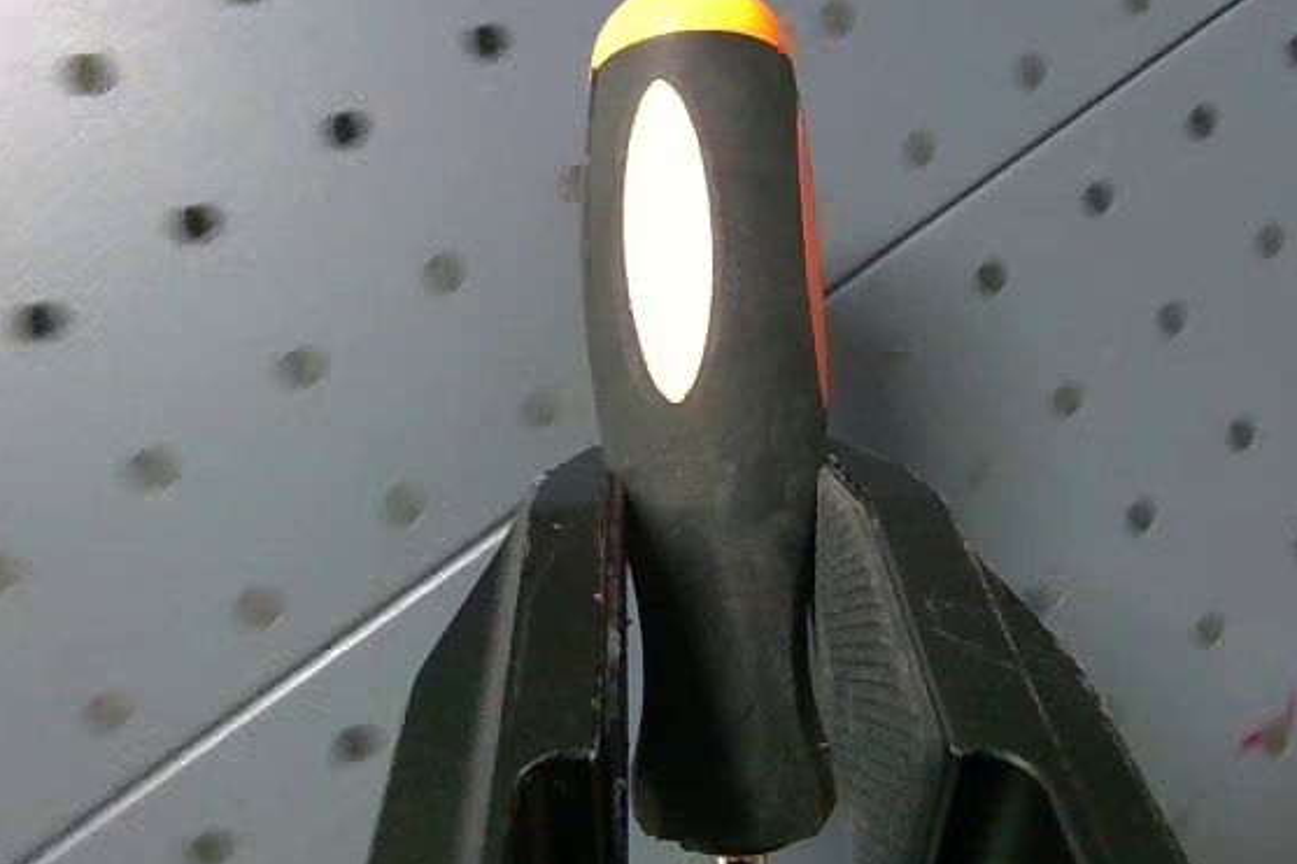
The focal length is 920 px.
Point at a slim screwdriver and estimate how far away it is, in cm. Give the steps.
Position in the image: (699, 227)
Endpoints: (611, 469), (820, 457)
Size in the image = sqrt((820 - 611)^2 + (469 - 457)^2) = 209 px
Real size: about 2.1 cm
Distance = focal length * real size / size in the image = 920 * 2.1 / 209 = 9.2 cm
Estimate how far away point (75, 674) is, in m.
0.145
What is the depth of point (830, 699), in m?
0.086
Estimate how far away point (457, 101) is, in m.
0.151
